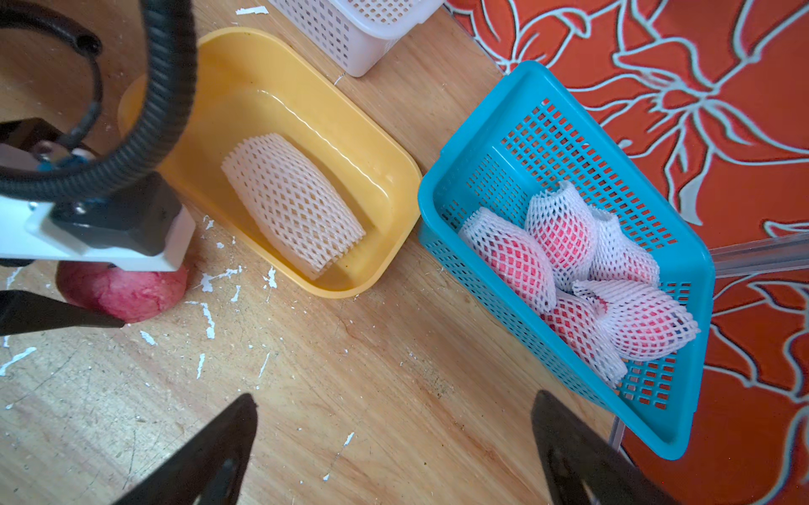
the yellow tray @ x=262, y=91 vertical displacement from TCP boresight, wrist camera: up: 9.0 centimeters
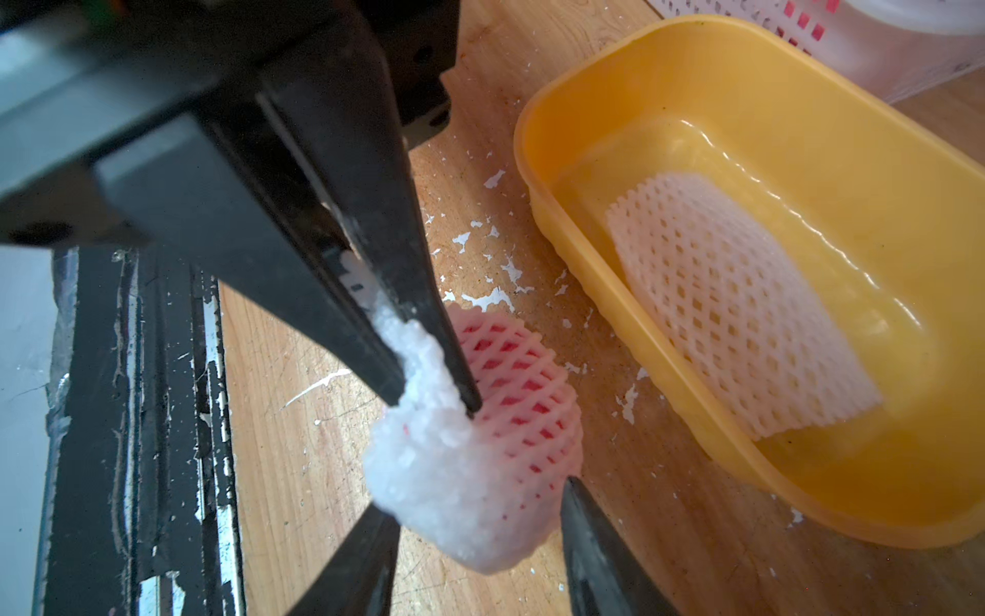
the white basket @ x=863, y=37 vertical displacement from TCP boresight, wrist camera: up: 11.9 centimeters
